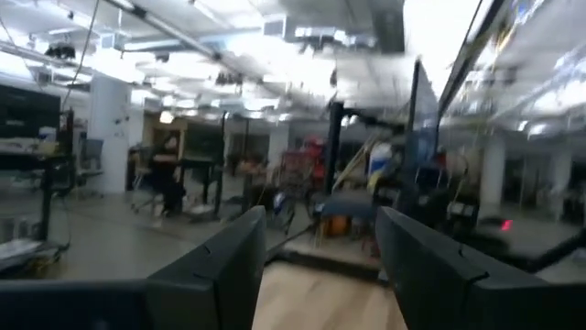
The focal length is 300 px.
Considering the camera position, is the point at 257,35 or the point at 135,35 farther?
the point at 135,35

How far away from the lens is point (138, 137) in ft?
14.90

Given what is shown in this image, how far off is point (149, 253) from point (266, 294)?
2465 millimetres

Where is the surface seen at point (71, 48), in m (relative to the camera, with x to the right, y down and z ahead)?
(-2.942, -1.573, 3.857)

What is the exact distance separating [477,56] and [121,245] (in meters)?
3.94

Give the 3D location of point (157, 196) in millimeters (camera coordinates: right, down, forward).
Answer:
(-1888, 394, 4053)

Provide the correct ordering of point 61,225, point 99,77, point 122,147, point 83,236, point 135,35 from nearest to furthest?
point 83,236 → point 61,225 → point 135,35 → point 99,77 → point 122,147

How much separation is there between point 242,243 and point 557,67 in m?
4.09

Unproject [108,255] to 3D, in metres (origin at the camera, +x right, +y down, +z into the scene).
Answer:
(-1.596, 0.745, 2.508)

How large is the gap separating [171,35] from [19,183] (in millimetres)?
2335

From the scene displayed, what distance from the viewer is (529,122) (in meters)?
3.28

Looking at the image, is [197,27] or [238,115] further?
[238,115]

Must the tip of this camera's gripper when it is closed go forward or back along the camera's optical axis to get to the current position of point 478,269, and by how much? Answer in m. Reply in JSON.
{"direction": "back", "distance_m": 0.047}

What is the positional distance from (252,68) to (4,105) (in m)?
2.60

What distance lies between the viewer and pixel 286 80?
4.13 m

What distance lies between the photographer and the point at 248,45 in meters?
3.53

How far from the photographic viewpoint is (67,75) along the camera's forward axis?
12.732ft

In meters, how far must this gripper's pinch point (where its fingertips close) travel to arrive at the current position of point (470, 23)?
3.30

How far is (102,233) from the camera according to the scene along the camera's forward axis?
3003 mm

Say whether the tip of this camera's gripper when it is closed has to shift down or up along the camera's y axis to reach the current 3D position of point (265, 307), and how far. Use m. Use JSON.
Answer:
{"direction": "down", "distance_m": 0.210}

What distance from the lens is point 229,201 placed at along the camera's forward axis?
416.0 cm

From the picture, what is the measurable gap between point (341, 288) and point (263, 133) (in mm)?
3855

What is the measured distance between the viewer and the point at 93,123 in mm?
4147

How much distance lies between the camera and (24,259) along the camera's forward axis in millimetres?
2265

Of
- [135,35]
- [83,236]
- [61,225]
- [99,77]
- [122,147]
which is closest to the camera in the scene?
[83,236]

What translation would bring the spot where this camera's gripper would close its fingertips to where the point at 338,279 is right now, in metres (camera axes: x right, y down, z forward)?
(0.076, 0.206, 0.489)

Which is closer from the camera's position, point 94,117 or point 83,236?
point 83,236
